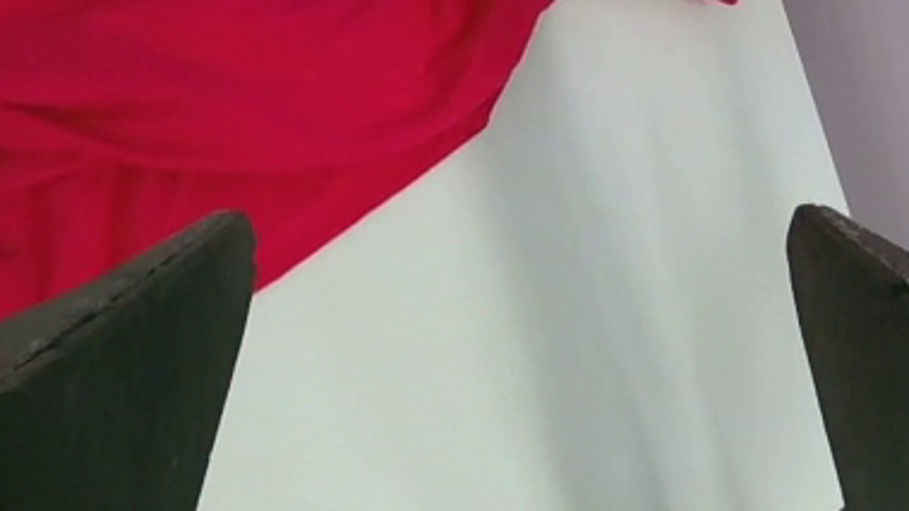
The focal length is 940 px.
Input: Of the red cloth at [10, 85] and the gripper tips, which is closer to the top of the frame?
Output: The red cloth at [10, 85]
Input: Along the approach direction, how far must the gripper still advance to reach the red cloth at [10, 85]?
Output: About 19.0 cm
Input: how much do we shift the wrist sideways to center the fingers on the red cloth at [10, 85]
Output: Left 22.4 cm
